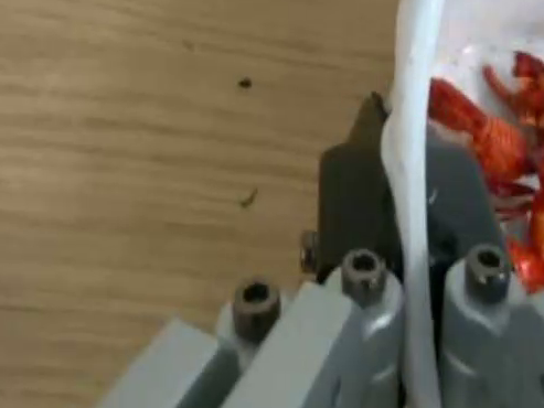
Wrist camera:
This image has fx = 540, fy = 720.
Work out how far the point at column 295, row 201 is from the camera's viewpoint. The estimated depth of the point at column 295, row 201 from the camera is 18.1 cm.
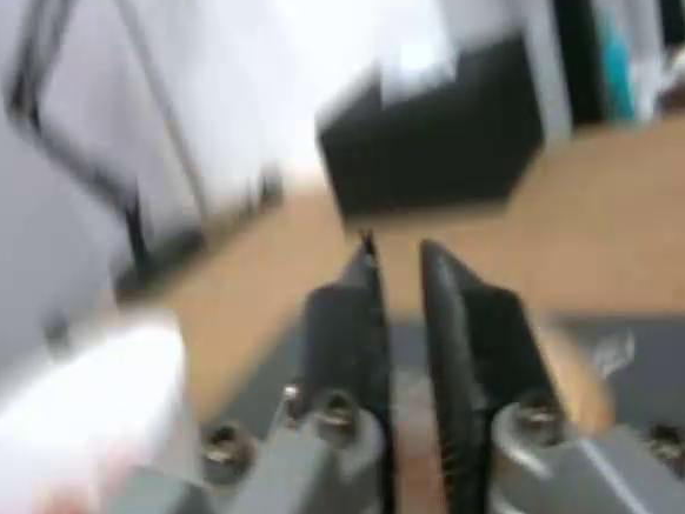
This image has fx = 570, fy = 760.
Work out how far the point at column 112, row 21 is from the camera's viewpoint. The estimated depth of the point at column 112, row 21 from the camera is 91.9 cm.
